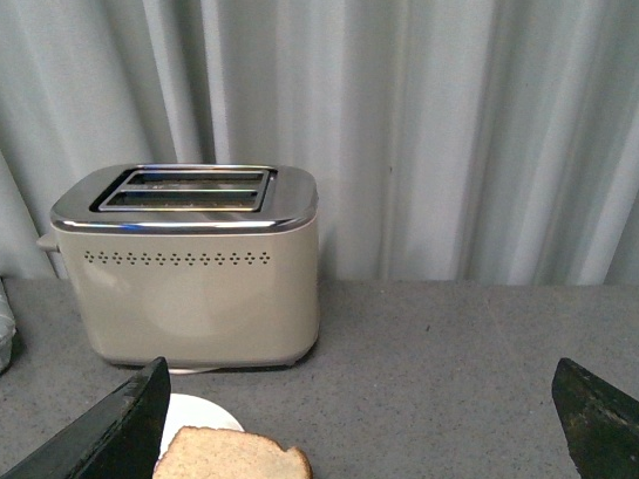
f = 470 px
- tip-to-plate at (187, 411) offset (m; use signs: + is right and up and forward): -0.129, -0.270, 0.236
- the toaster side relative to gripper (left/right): left
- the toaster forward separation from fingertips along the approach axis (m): 0.290
